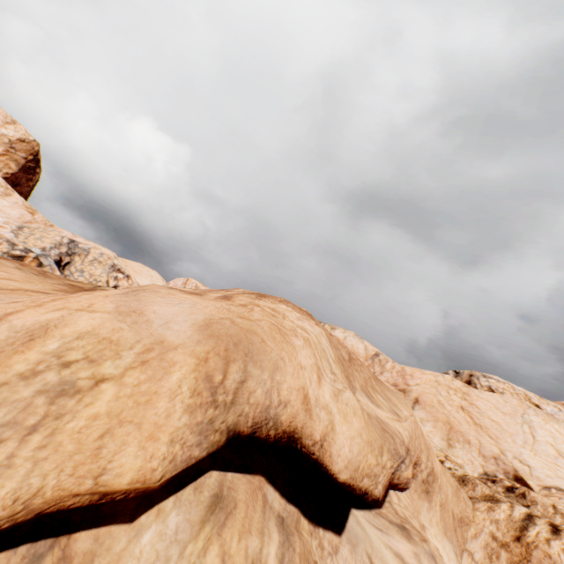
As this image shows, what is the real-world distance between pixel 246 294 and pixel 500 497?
44.8 feet

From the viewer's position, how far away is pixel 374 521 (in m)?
6.36

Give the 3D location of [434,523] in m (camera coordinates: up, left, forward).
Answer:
(-6.92, -4.35, 8.06)

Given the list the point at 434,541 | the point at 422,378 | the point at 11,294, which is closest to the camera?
the point at 11,294

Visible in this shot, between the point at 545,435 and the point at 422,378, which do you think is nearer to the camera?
the point at 545,435

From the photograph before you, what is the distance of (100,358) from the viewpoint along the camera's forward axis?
124 inches

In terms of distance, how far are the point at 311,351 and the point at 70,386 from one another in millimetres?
3671

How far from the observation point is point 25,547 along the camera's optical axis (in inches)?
106

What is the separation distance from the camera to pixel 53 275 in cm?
723

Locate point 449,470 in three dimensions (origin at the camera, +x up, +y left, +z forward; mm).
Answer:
(-9633, -8595, 14438)

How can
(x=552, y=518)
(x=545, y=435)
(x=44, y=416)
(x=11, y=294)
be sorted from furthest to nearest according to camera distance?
(x=545, y=435)
(x=552, y=518)
(x=11, y=294)
(x=44, y=416)

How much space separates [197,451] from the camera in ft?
10.9

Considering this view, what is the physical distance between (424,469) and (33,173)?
76.3m

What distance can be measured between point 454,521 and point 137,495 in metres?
11.2

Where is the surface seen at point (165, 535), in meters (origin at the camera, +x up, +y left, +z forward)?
(-3.04, 1.40, 3.38)

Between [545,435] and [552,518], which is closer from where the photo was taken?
[552,518]

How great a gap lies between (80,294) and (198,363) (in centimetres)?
236

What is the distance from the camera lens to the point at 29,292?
200 inches

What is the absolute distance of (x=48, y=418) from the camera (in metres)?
2.64

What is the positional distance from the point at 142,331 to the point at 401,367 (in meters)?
31.5

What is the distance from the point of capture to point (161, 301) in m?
4.44

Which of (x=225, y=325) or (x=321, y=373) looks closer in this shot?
(x=225, y=325)

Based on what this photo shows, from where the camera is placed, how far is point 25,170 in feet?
175
